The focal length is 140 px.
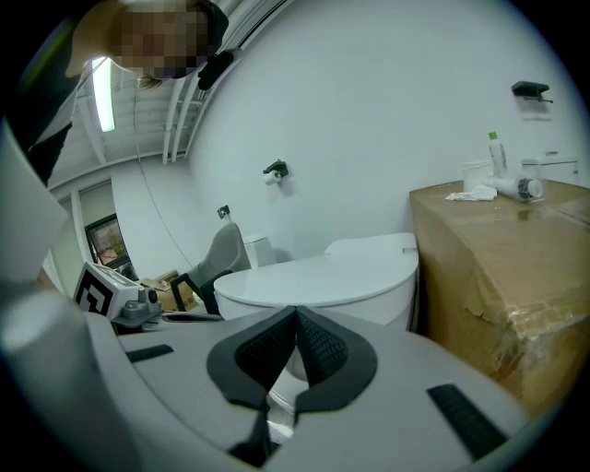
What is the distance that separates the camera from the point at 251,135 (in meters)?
1.05

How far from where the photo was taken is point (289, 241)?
4.039 feet

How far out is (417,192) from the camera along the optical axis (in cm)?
49.4

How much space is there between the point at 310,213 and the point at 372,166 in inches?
20.30

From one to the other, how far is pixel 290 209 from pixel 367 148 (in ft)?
2.24

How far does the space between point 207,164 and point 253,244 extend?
1.58m

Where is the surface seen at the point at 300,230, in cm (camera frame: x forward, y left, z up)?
(111.2, -3.6, 4.6)

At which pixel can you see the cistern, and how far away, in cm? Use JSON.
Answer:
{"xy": [378, 246], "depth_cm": 51.3}

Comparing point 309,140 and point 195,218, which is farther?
point 195,218

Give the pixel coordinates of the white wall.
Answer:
[369, 112]

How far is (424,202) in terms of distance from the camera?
12.46 inches

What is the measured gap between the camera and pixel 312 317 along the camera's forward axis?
0.09 meters

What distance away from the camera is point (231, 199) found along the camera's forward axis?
157.6 cm

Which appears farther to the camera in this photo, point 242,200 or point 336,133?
point 242,200

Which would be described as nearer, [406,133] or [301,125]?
[406,133]

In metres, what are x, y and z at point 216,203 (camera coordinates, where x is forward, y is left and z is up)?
(1.886, 1.206, 0.501)

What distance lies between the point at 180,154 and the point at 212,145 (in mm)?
1277

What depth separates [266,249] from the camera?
1169mm

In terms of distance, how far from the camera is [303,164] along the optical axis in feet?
2.90
